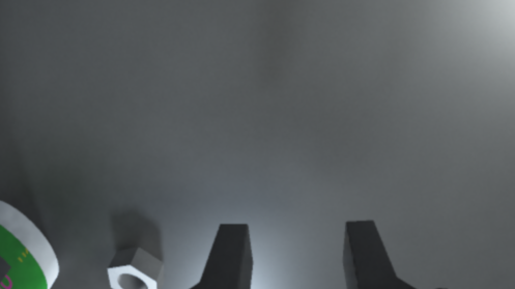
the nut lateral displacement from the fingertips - left 7.4cm
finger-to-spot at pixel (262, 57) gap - 6.5cm
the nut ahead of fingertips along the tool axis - 1.9cm
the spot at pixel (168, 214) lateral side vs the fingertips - left
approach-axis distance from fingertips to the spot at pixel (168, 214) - 3.1cm
